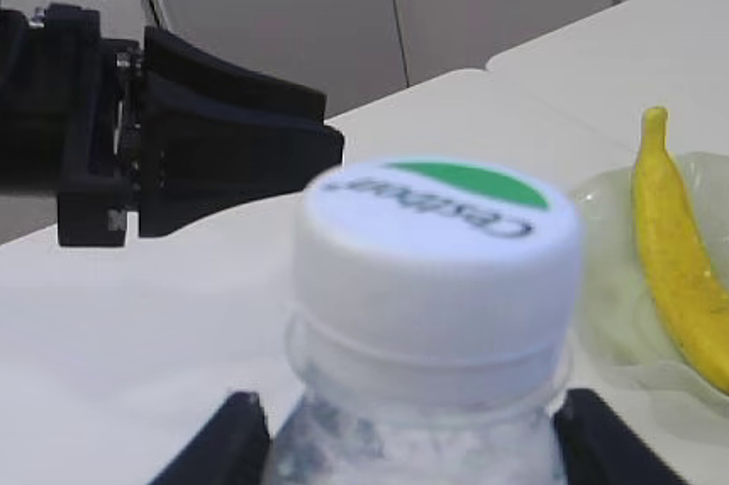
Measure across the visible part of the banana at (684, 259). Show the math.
Real span ≈ 4.0 cm
Opposite edges: (646, 274), (706, 251)
Span in the image = √((706 - 646)² + (274 - 251)²) = 64 px
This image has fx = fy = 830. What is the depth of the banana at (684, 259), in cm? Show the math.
Distance = focal length · real span / span in the image = 830 · 4.0 / 64 = 51.9 cm
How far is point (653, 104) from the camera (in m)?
0.759
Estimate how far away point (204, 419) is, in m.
0.528
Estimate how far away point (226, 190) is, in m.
0.344
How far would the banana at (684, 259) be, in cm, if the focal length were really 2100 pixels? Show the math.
Distance = focal length · real span / span in the image = 2100 · 4.0 / 64 = 131.2 cm
